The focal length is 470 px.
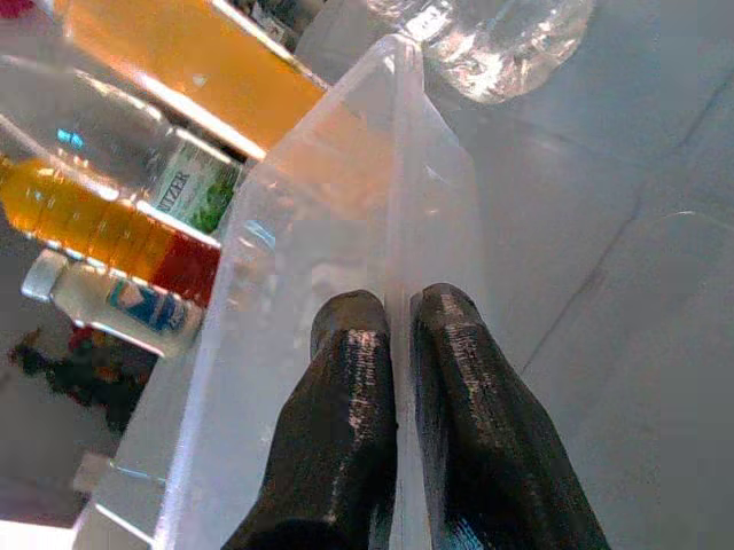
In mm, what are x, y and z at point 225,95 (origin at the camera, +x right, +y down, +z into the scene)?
(-59, -73, 190)

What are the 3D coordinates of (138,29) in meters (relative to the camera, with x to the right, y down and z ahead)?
(-0.088, -0.093, 0.174)

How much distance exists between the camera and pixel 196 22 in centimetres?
17.4

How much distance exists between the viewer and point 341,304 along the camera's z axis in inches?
3.40

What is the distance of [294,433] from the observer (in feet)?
0.199

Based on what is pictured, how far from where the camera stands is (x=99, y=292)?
38.9 cm

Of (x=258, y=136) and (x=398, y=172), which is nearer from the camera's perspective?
(x=398, y=172)

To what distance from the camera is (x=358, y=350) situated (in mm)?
69

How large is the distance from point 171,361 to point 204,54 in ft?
1.109

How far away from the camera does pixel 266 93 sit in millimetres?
189

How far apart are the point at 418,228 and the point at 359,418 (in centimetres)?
5.5

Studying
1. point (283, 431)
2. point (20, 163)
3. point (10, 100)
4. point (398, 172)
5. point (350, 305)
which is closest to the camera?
point (283, 431)

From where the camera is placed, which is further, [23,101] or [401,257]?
[23,101]

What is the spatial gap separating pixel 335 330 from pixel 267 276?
0.442ft

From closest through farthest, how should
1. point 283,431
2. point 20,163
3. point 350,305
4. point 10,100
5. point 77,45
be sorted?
point 283,431 → point 350,305 → point 77,45 → point 10,100 → point 20,163

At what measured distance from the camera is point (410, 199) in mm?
108

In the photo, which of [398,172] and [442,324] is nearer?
[442,324]

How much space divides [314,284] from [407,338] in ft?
0.353

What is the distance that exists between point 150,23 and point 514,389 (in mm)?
186

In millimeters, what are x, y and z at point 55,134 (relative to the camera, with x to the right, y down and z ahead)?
(-174, -77, 254)

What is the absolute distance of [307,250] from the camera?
0.653 feet

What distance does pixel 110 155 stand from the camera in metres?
0.260
